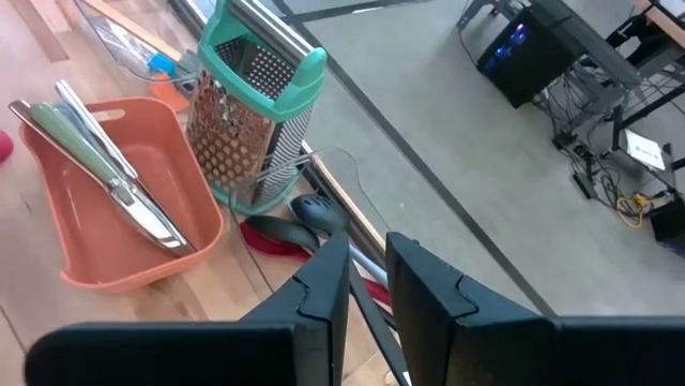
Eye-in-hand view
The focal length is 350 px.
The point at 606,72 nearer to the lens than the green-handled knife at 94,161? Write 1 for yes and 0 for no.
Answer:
0
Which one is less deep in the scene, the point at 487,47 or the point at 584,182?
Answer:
The point at 584,182, by the look of it.
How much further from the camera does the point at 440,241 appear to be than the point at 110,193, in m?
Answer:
My estimate is 1.298 m.
